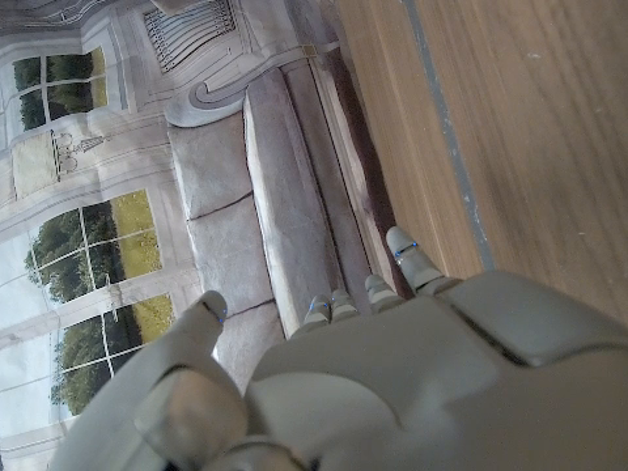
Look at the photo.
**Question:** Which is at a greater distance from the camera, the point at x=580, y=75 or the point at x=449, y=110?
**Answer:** The point at x=449, y=110

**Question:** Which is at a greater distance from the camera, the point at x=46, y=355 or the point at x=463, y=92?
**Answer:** The point at x=46, y=355

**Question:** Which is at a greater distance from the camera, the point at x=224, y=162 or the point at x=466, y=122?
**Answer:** The point at x=224, y=162

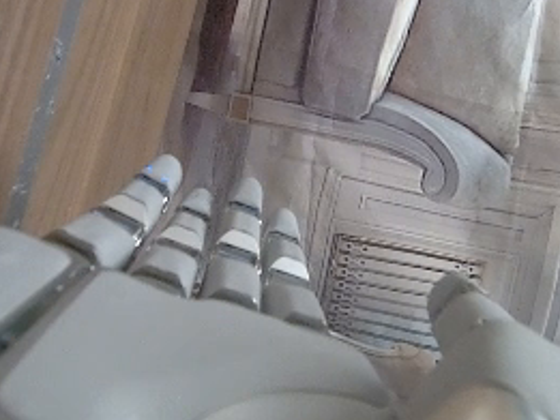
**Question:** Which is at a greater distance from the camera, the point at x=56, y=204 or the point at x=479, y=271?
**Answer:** The point at x=479, y=271

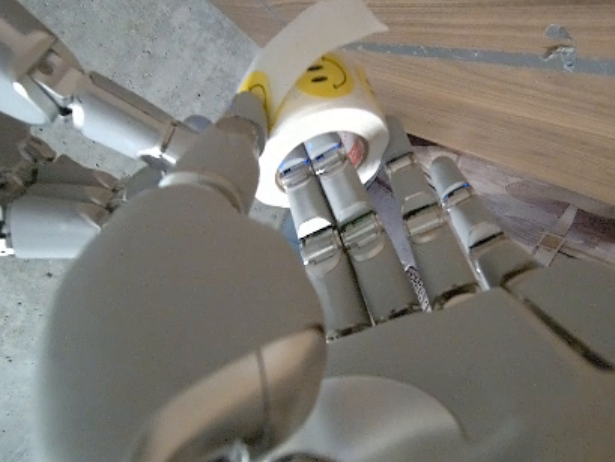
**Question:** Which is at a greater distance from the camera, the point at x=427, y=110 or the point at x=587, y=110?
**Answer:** The point at x=427, y=110

